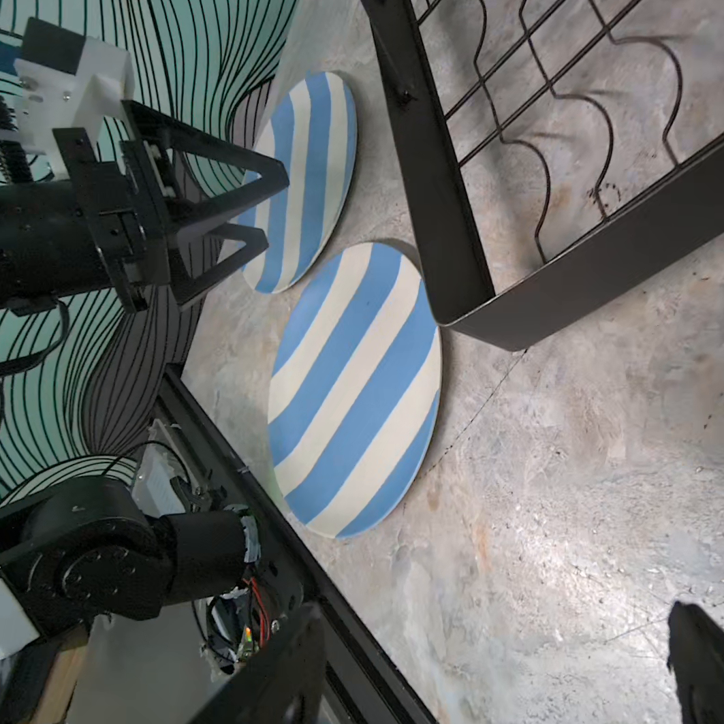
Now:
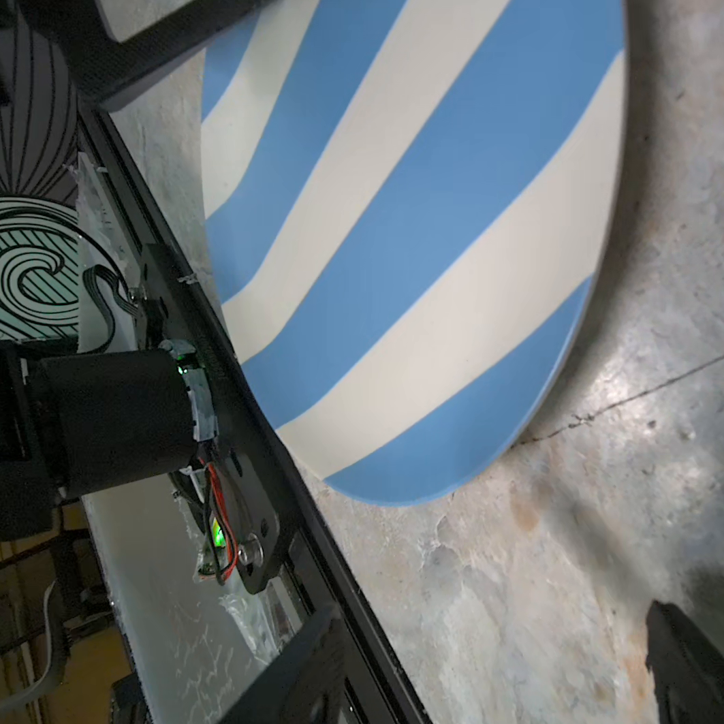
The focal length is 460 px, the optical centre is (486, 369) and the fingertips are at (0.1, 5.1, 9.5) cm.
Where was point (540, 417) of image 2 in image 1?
[430, 454]
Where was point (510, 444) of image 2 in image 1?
[418, 470]
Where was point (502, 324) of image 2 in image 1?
[410, 429]
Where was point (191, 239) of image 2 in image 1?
[247, 446]
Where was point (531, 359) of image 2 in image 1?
[425, 428]
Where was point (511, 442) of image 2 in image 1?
[418, 469]
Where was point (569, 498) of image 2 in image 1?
[449, 484]
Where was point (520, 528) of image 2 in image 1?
[432, 511]
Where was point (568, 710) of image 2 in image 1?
[462, 592]
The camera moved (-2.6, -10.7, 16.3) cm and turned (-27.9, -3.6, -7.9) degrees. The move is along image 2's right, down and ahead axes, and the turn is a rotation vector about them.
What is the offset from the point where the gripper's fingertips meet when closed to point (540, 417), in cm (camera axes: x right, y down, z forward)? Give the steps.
Same point in image 1: (430, 454)
Lens distortion: small
Without the rotation = (430, 454) rotated by (27.9, 3.6, 7.9) degrees = (463, 218)
Disparity in y = 218 − 417 = -199 px
Pixels from centre = 218 − 369 = -151 px
Depth = (focal length × move down − pixels from centre × move ahead) / disparity = (460 × (-10.7) − (-151) × 16.3) / (-199) = (-4922 − (-2461.3)) / (-199) = -2460.7 / (-199) = 12.4 cm
Right of the camera = (x − centre x) × depth / focal length = (540 − 486) × 12.4 / 460 = 1.5 cm
Down from the camera = (y − centre y) × depth / focal length = (417 − 369) × 12.4 / 460 = 1.3 cm
Offset = (right, down, depth) − fingertips = (1.5, 1.3, 12.4) − (0.1, 5.1, 9.5) = (1.4, -3.8, 2.9) cm
Between the fingers? no
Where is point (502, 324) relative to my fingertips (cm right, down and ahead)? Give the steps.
Same point in image 1: (410, 429)
Lens distortion: small, but non-square pixels can throw off triangulation
Depth ≈ 11.7 cm
Right of the camera = (x − centre x) × depth / focal length = (502 − 486) × 11.7 / 460 = 0.4 cm
Down from the camera = (y − centre y) × depth / focal length = (324 − 369) × 11.7 / 460 = -1.1 cm
Offset = (right, down, depth) − fingertips = (0.4, -1.1, 11.7) − (0.1, 5.1, 9.5) = (0.3, -6.2, 2.2) cm
Between the fingers? no
